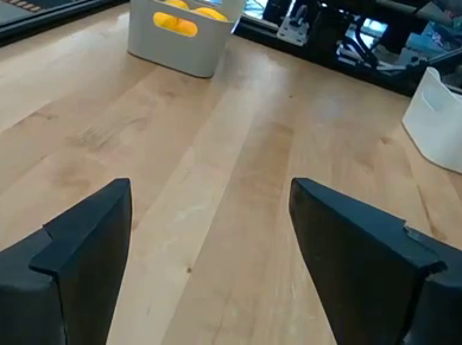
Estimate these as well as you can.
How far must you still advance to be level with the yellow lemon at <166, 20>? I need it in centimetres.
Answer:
41.0
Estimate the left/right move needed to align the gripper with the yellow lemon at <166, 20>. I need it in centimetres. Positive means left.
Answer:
2.4
